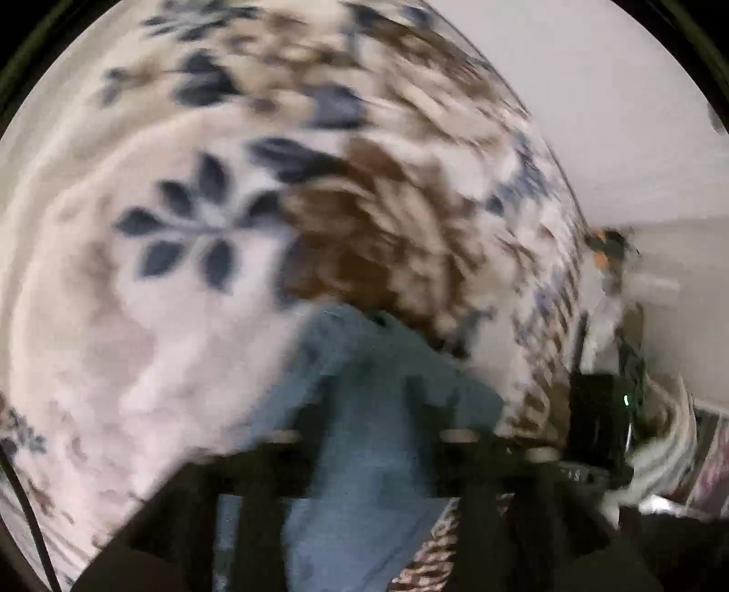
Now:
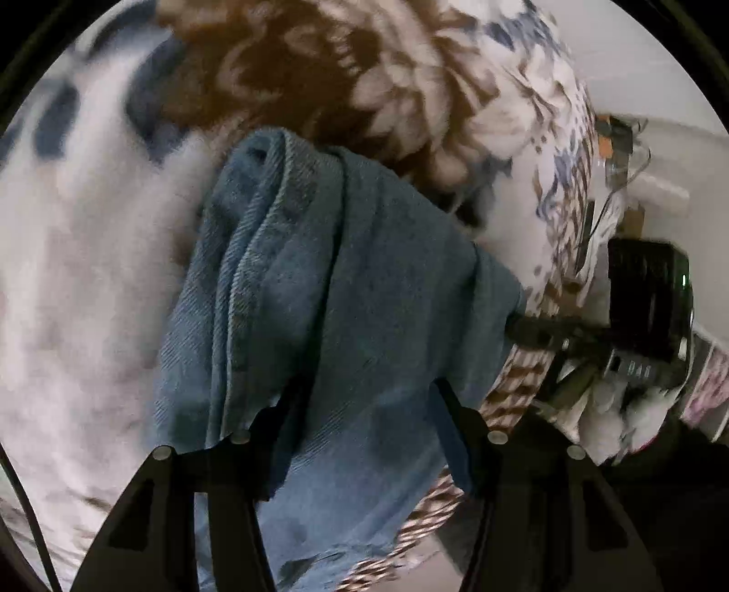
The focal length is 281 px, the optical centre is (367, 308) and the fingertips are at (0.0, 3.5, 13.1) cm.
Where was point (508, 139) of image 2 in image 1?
[491, 292]
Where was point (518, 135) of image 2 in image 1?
[500, 287]
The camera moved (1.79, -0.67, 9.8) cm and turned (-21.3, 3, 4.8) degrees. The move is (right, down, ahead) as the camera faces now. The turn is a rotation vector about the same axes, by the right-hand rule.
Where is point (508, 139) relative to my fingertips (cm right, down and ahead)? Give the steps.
In image 1: (491, 292)
Lens distortion: too large to triangulate
Depth by eye: about 15.5 cm
Right of the camera: about 10.1 cm
Down from the camera: about -12.2 cm
Offset = (right, down, depth) - fingertips = (10.1, -12.2, 15.5) - (0.0, 3.5, 13.1) = (10.1, -15.7, 2.4) cm
Between the fingers? no
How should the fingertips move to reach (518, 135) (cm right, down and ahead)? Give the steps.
In image 1: (500, 287)
Lens distortion: too large to triangulate
Depth by eye: about 15.9 cm
Right of the camera: about 11.4 cm
Down from the camera: about -13.1 cm
Offset = (right, down, depth) - fingertips = (11.4, -13.1, 15.9) - (0.0, 3.5, 13.1) = (11.4, -16.6, 2.8) cm
Between the fingers? no
